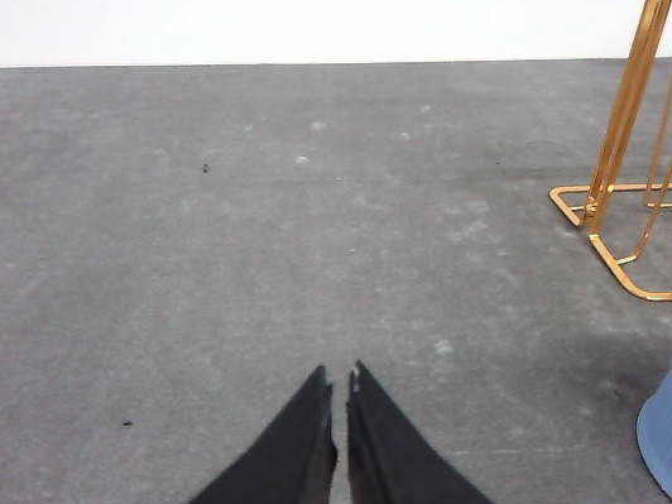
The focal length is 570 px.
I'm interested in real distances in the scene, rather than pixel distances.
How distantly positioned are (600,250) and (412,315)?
135 mm

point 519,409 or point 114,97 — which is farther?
point 114,97

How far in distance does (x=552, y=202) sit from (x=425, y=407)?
0.719ft

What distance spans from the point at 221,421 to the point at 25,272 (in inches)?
6.70

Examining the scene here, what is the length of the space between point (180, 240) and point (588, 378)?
0.814 ft

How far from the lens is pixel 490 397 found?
263 millimetres

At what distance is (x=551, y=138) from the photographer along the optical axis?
507 millimetres

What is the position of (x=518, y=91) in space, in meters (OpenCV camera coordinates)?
(0.194, -0.171, 0.608)

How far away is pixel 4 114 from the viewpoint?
21.47 inches

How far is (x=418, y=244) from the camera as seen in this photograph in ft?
1.200

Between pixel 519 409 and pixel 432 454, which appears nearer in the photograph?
pixel 432 454

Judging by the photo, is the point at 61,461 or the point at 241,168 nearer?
the point at 61,461

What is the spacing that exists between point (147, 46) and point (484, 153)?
0.415 metres

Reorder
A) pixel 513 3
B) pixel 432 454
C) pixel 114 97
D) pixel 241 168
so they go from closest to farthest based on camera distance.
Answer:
pixel 432 454
pixel 241 168
pixel 114 97
pixel 513 3

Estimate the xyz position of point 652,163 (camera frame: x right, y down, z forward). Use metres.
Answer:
(0.254, -0.071, 0.461)

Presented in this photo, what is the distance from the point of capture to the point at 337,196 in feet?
1.367

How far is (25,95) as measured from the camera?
1.924 ft

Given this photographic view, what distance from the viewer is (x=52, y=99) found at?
0.580 m

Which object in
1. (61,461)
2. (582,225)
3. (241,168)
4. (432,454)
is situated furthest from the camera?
(241,168)

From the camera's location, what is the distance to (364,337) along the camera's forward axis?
29.5cm

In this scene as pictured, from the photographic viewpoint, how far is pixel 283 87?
2.022ft

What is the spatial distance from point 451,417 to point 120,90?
508 millimetres

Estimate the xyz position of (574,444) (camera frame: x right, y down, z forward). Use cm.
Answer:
(10.0, 8.1, 24.3)
